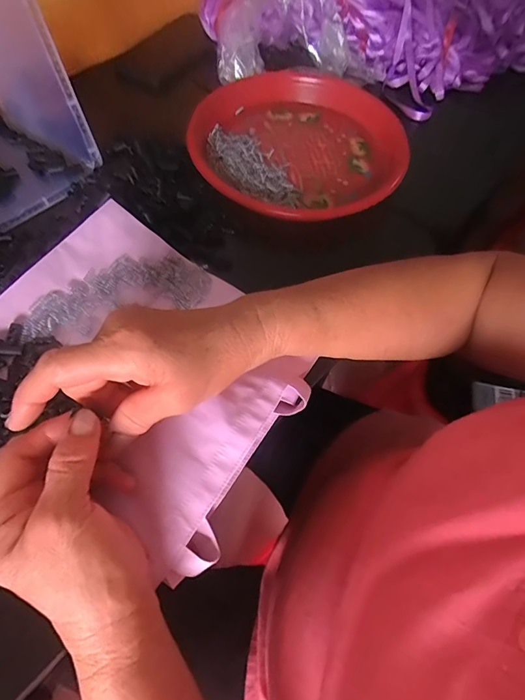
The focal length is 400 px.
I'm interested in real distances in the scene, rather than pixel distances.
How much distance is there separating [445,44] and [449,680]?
641 millimetres

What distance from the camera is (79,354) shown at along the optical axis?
21.4cm

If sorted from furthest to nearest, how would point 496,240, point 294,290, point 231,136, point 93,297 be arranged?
1. point 496,240
2. point 231,136
3. point 93,297
4. point 294,290

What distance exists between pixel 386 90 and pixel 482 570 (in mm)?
560

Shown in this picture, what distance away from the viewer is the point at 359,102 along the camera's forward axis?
0.483 meters

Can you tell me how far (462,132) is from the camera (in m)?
0.824

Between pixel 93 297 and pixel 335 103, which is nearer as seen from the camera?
pixel 93 297

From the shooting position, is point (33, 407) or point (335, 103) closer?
point (33, 407)

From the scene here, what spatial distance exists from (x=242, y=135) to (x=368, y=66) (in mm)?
220

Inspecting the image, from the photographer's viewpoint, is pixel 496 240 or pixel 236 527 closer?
pixel 236 527

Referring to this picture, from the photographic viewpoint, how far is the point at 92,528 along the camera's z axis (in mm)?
210

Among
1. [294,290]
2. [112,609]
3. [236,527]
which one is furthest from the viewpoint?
[236,527]

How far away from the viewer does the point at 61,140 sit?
1.384 feet

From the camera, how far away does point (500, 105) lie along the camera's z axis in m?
0.681

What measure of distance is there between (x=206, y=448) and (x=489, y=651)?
0.621 ft

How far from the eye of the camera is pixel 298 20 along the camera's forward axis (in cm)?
50.3

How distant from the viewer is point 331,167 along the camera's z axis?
45.1 cm

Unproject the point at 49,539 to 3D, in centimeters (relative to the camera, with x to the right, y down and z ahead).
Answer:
(-10.5, 9.3, 19.8)

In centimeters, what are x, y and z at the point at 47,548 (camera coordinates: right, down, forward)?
(-10.6, 9.8, 19.7)

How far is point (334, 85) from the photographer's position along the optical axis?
48.3cm

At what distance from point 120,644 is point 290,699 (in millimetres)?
138

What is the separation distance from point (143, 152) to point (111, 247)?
0.438ft

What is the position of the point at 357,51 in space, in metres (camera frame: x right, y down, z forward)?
(0.124, -0.388, 0.524)
